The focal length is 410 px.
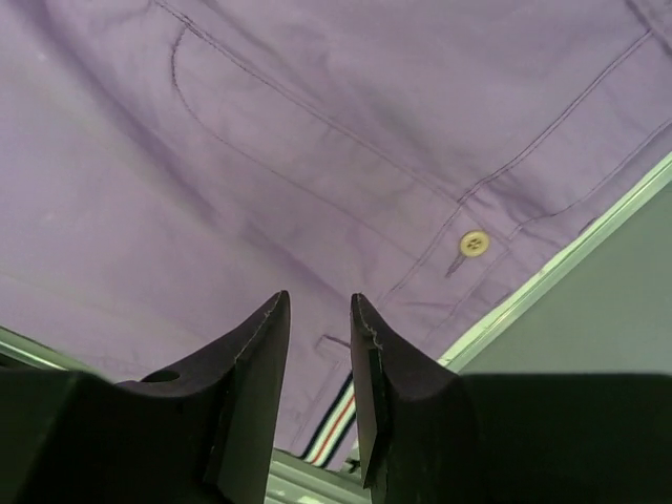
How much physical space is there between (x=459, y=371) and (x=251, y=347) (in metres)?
0.210

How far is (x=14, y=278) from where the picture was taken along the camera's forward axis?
0.803 ft

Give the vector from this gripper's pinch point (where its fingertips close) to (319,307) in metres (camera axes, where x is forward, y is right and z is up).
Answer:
(0.099, -0.004, -0.013)

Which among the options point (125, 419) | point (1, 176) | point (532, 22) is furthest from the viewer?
point (1, 176)

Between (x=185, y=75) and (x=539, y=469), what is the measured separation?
0.666 feet

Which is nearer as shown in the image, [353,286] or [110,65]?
[110,65]

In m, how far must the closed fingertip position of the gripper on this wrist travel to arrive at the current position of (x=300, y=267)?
0.088

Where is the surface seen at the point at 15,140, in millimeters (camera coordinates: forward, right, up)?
(203, -161, 59)

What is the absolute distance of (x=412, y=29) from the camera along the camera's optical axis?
0.176 metres

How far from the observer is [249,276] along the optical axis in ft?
0.789

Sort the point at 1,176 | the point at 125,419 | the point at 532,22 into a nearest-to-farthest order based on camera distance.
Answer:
the point at 125,419
the point at 532,22
the point at 1,176

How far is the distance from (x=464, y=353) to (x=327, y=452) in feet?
0.373

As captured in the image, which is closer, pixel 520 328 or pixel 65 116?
pixel 65 116

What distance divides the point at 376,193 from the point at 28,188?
18.4 cm

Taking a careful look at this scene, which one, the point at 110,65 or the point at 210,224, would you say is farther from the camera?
the point at 210,224

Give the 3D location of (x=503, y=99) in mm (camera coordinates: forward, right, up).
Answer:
(188, 77, 73)

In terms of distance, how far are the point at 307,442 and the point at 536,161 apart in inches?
8.77

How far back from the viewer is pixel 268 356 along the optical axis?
0.325 feet

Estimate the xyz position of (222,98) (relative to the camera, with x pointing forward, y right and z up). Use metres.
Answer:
(0.190, -0.053, 0.074)

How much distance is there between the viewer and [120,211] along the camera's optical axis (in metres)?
0.222

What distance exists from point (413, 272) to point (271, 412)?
144 millimetres

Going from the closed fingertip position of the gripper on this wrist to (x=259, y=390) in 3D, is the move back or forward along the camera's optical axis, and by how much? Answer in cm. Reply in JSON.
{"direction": "back", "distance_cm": 6.0}

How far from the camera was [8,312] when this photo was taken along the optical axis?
0.257 metres

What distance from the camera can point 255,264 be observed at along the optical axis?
0.774 ft

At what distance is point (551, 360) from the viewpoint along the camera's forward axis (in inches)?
10.27

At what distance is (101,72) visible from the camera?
186 millimetres

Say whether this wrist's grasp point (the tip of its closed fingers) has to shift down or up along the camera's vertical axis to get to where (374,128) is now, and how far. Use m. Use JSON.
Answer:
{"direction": "up", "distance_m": 0.079}
